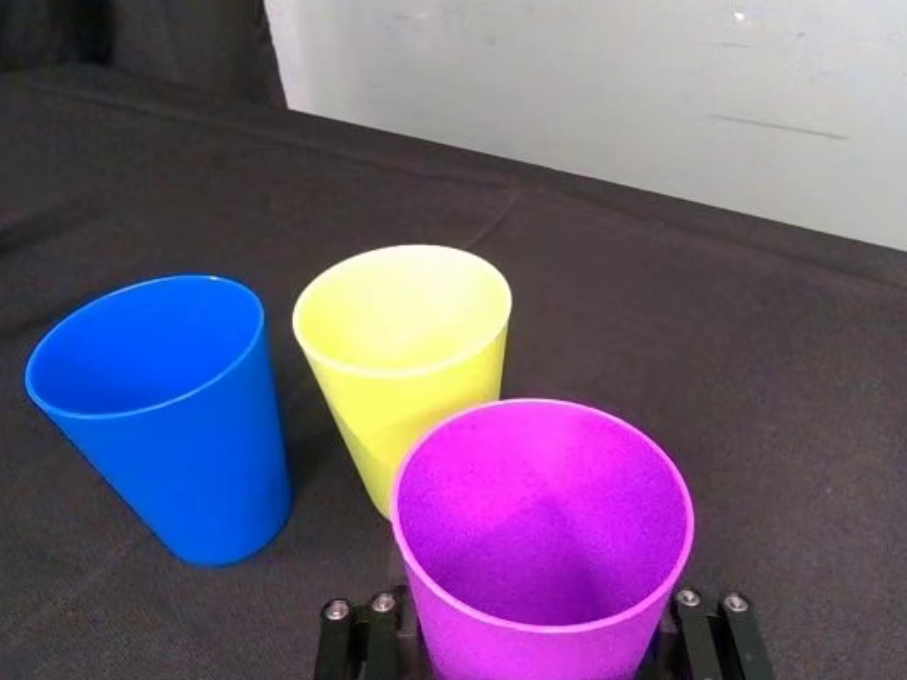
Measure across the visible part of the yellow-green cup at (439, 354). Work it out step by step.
Physical span: about 5.7 cm
Opposite edges: (329, 406), (508, 323)
Apparent span = sqrt((508 - 329)^2 + (406 - 323)^2) = 197 px
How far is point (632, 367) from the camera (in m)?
0.292
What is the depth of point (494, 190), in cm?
42.5
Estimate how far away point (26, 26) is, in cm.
66.3
